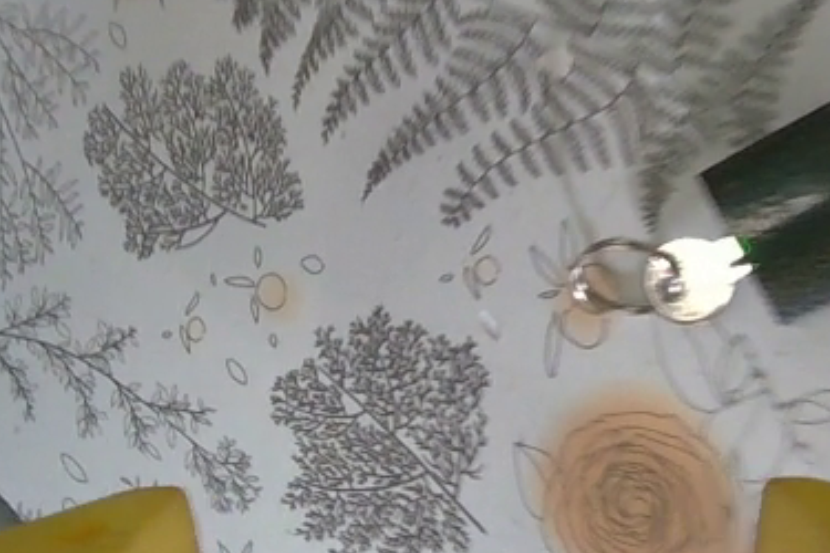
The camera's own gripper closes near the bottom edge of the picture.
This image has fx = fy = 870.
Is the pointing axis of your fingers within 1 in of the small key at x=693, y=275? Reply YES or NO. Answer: NO
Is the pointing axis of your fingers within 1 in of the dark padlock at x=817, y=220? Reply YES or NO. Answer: NO
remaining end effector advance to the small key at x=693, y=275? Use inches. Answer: 3.1 in ahead.
